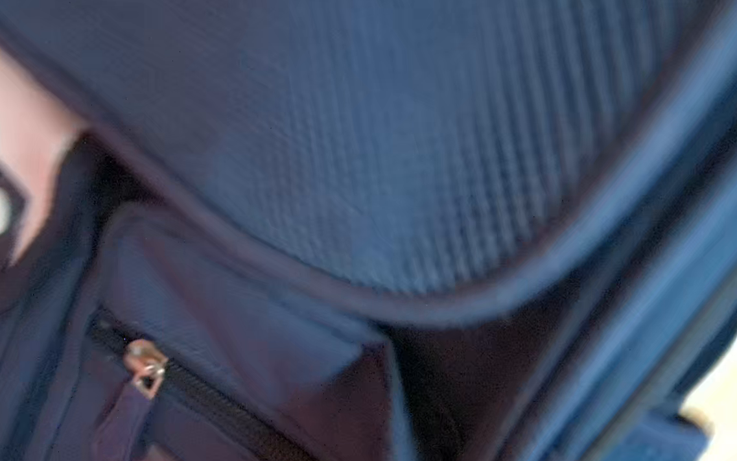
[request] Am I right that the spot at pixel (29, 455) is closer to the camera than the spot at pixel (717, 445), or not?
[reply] Yes
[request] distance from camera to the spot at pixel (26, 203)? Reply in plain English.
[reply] In camera coordinates, the spot at pixel (26, 203) has a depth of 12.6 centimetres.
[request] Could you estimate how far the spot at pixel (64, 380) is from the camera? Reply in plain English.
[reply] From where the picture was taken, the spot at pixel (64, 380) is about 13.8 centimetres away.
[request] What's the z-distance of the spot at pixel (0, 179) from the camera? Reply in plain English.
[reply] Judging by eye, the spot at pixel (0, 179) is 12.8 centimetres from the camera.
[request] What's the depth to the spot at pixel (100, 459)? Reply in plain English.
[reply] The scene depth at the spot at pixel (100, 459) is 13.5 centimetres.
